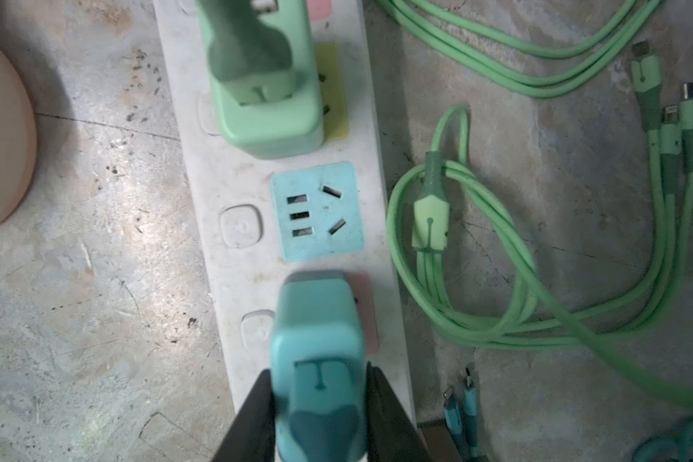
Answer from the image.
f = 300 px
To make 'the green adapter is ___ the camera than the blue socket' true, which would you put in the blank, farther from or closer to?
Closer to.

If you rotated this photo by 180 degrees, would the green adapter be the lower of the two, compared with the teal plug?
Yes.

